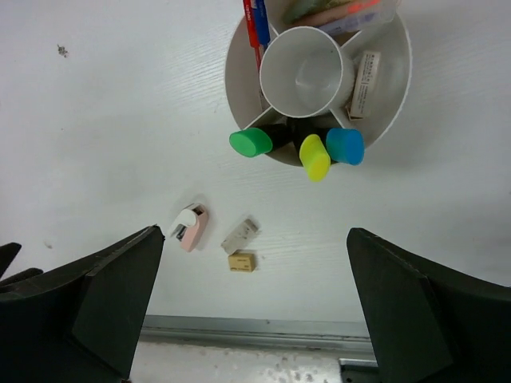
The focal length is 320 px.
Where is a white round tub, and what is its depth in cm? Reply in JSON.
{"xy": [233, 79], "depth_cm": 27.5}
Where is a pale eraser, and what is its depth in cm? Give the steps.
Pixel: (239, 236)
Endpoints: (233, 231), (247, 244)
Size in the image = √((247 - 233)² + (244 - 231)²) = 19 px
True size ≈ 2.5 cm
Depth = focal length × true size / size in the image = 320 × 2.5 / 19 = 42.1 cm
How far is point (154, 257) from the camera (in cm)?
14.2
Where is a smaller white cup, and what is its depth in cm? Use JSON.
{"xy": [308, 72], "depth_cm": 30.3}
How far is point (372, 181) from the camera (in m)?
0.334
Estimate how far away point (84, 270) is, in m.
0.092
